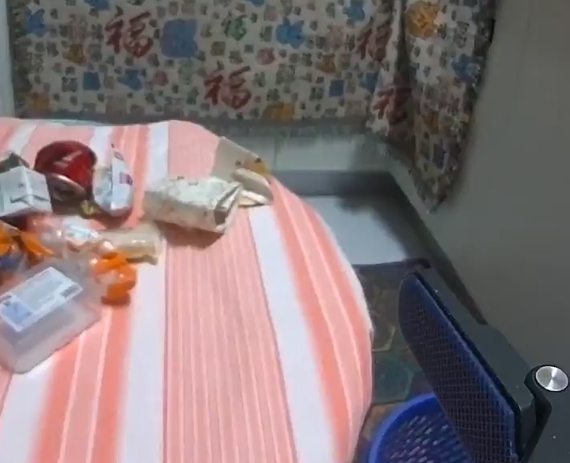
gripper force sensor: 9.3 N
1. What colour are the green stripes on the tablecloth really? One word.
Pink
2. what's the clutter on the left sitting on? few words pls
A cloth-covered table
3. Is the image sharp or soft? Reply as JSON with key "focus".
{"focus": "soft"}
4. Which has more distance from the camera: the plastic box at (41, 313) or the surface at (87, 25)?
the surface at (87, 25)
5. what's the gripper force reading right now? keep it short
9.3 N
